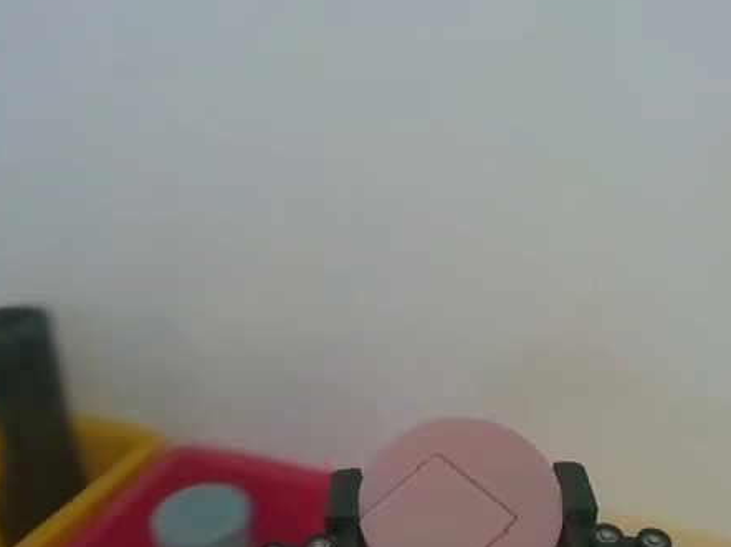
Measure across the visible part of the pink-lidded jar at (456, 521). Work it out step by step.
Actual size ≈ 4.8 cm
Edge pixels: (361, 530), (561, 513)
Size in pixels = √((561 - 361)² + (530 - 513)²) = 201 px
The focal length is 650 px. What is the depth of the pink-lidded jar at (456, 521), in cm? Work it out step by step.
Depth = focal length · actual size / size in pixels = 650 · 4.8 / 201 = 15.5 cm
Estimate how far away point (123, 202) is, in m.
0.365
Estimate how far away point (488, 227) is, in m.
0.318
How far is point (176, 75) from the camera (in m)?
0.325
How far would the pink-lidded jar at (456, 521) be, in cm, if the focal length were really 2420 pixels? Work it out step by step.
Depth = focal length · actual size / size in pixels = 2420 · 4.8 / 201 = 57.8 cm
